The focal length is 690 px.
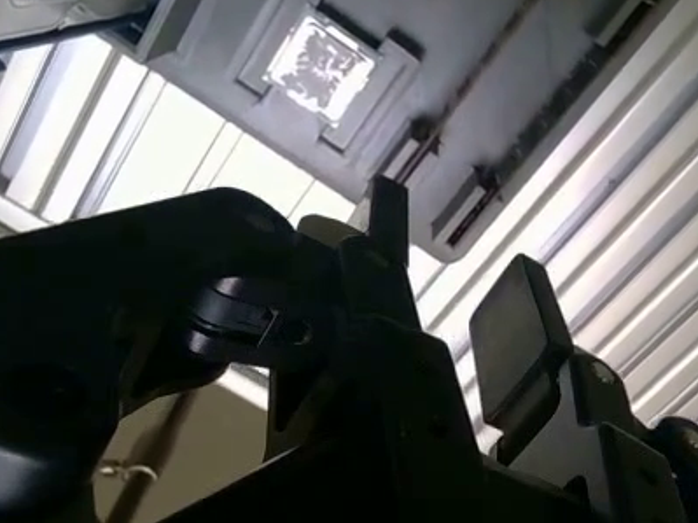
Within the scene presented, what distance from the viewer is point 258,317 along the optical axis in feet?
0.326

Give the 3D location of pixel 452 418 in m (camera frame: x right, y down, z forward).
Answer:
(0.012, 0.019, 0.082)

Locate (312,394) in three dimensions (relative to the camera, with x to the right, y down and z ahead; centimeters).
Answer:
(-0.5, 1.9, 10.1)

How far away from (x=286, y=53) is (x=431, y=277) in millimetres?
130

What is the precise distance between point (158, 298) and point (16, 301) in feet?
0.051

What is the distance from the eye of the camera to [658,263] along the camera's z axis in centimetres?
33.2

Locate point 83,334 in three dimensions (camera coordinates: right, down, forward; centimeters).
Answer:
(-2.8, 0.8, 7.8)

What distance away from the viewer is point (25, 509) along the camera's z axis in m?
0.067

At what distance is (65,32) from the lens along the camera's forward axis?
0.231 meters

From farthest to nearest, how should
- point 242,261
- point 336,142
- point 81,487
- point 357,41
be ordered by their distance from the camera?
point 336,142, point 357,41, point 242,261, point 81,487

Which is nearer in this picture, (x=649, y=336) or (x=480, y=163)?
(x=480, y=163)

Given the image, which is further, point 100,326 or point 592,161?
point 592,161

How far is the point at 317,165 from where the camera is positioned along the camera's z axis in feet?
1.052

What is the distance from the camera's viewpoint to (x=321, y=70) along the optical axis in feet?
0.960

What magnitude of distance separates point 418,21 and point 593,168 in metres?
0.106

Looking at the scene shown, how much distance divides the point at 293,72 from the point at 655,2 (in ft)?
0.484

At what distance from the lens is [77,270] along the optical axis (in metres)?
0.086

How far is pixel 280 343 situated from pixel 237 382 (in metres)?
0.299

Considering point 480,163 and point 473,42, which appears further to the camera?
point 480,163

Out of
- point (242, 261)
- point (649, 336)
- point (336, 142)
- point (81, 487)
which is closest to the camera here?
point (81, 487)

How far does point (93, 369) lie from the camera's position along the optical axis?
7.5cm

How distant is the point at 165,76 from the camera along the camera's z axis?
31.4 centimetres

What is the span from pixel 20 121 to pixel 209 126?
89mm
